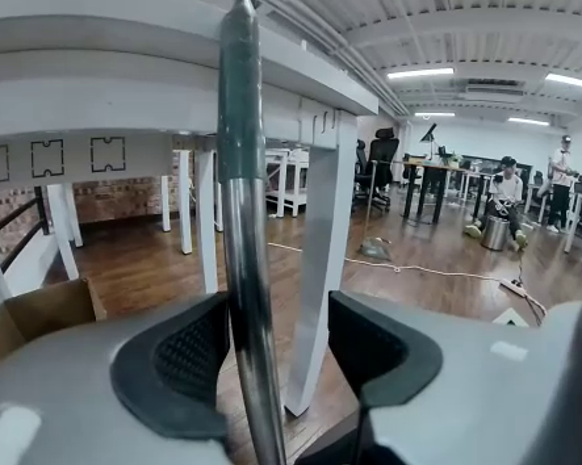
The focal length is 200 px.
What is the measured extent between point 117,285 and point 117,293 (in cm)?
7.4

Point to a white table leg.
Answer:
(319, 262)

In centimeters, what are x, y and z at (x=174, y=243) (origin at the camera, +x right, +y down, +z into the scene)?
(-86.4, 10.2, 134.1)

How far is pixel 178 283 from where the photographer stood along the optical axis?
964mm

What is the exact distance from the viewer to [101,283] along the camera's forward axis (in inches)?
31.54

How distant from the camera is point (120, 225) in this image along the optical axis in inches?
56.52

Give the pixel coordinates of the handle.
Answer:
[245,262]

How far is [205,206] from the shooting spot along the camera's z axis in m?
0.653

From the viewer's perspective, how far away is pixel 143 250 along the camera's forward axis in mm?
1195

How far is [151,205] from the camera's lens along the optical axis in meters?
1.618

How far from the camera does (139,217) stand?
1.567 meters

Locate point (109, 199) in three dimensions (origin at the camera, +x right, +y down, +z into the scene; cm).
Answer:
(-155.1, -24.0, 130.0)

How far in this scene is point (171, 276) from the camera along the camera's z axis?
3.289 ft
